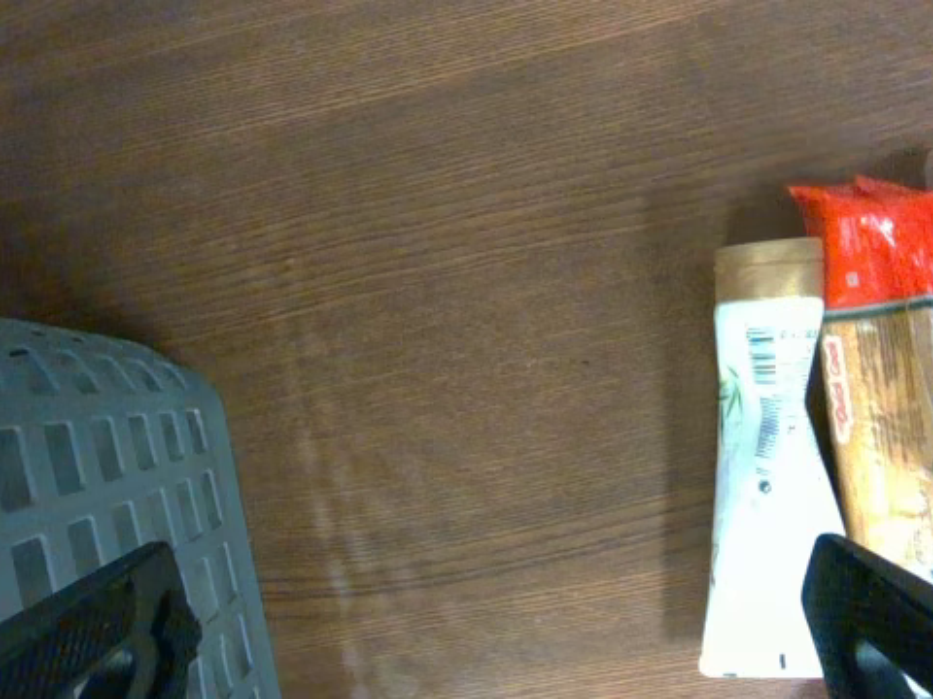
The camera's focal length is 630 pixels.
Input: Would it be wrong to say the part of the grey slotted basket seen at (53, 449) is in the left half of the picture?
A: no B: yes
Output: A: no
Input: Would the gold cap seen at (764, 270) mostly fit inside a crop of the image's left half?
A: yes B: no
Output: B: no
Input: Would the gold cap seen at (764, 270) have to move rightward in the picture to reach its centre?
A: yes B: no
Output: B: no
Input: To fix the centring error on the grey slotted basket seen at (53, 449), should the camera be rotated right or left?
A: left B: right
Output: A: left
Input: If the camera rolled a full turn around its lens axis, which side of the image would the white tube seen at (774, 492) be on, right or left?
A: right B: left
Output: A: right
